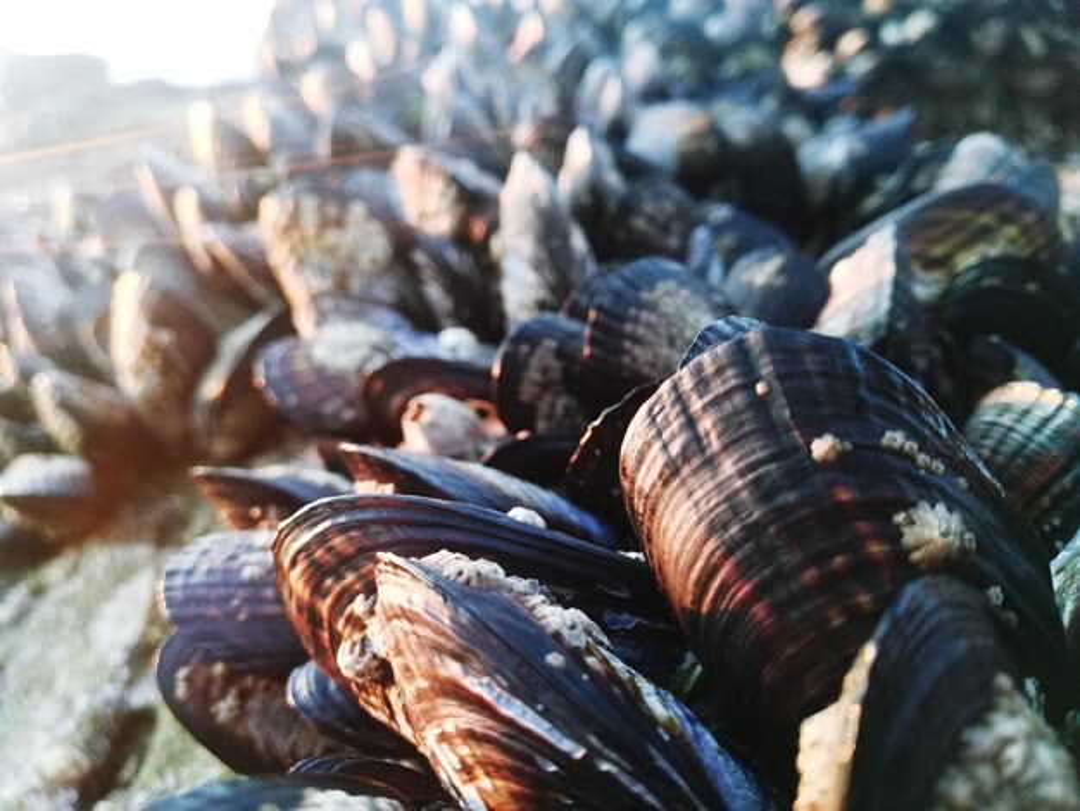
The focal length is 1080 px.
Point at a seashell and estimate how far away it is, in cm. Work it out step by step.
Position in the image: (811, 521)
Edge pixels: (639, 411), (1063, 677)
Span in the image = √((1063 - 639)² + (677 - 411)²) = 501 px
Real span ≈ 6.5 cm
Distance from the camera = focal length · real span / span in the image = 1080 · 6.5 / 501 = 14.0 cm
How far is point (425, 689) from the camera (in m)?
0.138
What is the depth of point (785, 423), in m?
0.141
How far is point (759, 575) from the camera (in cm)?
14.0
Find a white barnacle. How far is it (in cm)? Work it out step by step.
Position in the image: (934, 535)
Edge pixels: (892, 518), (973, 551)
Span in the image = √((973 - 892)² + (551 - 518)²) = 87 px
Real span ≈ 1.1 cm
Distance from the camera = focal length · real span / span in the image = 1080 · 1.1 / 87 = 13.7 cm
